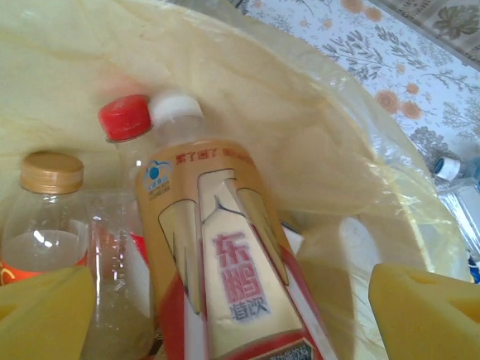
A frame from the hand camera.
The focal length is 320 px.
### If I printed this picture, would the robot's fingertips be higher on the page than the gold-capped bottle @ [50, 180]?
No.

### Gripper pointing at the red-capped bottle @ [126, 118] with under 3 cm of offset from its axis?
No.

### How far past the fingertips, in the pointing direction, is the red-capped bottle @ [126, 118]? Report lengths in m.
0.110 m.

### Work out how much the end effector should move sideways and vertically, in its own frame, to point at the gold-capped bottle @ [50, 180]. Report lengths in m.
Left 0.116 m / down 0.030 m.

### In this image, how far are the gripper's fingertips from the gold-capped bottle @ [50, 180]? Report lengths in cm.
16.5 cm.

